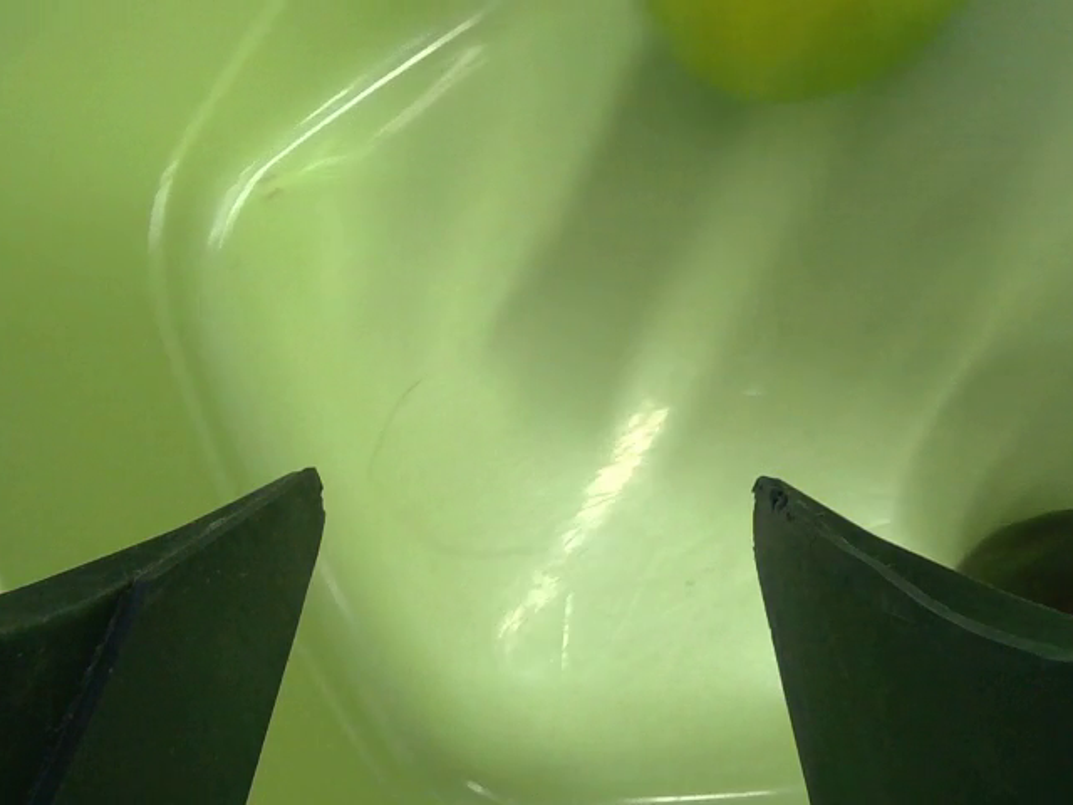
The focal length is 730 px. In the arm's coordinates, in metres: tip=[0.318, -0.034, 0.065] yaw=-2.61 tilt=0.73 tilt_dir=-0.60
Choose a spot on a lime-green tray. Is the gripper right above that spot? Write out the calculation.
Lime-green tray: at (383, 242)
Spot straight below the gripper: (608, 431)
Gap right in the picture ≈ -0.066 m
Gap up in the picture ≈ 0.049 m
Picture right, in the arm's axes = (cos(yaw), sin(yaw)) = (cos(-2.61), sin(-2.61)) = (-0.862, -0.507)
Picture up, in the arm's axes = (-sin(yaw), cos(yaw)) = (0.507, -0.862)
Move = gap right × picture right + gap up × picture up = -0.066 × (-0.862, -0.507) + 0.049 × (0.507, -0.862) = (0.082, -0.009) m
Goal = tip + move = (0.318, -0.034) + (0.082, -0.009) = (0.400, -0.043) m
Length of the move = √(0.082² + (-0.009)²) = 0.082 m
Lined up (within 0.02 m)? 0.082 ≥ 0.02, so no
